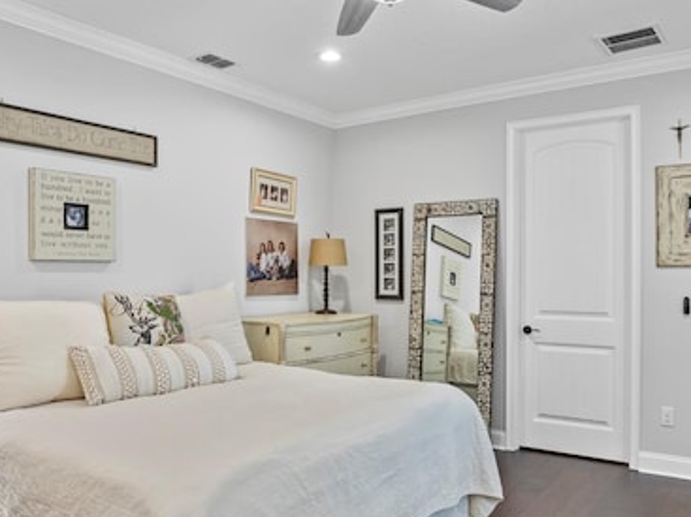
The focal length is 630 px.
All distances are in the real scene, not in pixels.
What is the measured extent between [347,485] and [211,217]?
8.28ft

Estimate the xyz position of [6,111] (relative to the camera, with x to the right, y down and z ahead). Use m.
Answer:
(-1.65, -0.71, 3.11)

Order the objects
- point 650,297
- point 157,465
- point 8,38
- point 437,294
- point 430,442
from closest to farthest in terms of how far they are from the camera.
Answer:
point 157,465
point 430,442
point 8,38
point 650,297
point 437,294

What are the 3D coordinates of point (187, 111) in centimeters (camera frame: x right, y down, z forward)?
(-101, -93, 406)

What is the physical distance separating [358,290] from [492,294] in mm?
1168

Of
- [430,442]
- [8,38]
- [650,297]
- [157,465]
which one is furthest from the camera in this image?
[650,297]

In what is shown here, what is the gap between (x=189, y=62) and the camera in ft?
13.0

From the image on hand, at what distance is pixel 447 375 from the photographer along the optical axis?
15.1 ft

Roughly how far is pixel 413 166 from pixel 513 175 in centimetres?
81

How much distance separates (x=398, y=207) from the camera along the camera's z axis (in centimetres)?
495

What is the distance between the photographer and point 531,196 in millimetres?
4406

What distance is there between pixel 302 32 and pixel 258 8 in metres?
0.37

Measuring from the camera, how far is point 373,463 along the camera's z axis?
2213mm

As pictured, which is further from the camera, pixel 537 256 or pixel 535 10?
pixel 537 256

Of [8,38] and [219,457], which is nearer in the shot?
[219,457]

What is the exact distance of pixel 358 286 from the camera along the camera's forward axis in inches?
202

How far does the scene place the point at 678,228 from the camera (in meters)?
3.77

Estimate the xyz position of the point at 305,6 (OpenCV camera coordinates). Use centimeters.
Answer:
(-19, -125, 317)

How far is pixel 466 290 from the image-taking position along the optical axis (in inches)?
180

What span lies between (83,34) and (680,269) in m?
3.66

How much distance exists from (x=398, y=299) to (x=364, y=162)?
1155 millimetres

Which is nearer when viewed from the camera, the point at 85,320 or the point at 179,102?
the point at 85,320

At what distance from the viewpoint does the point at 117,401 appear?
2649 mm
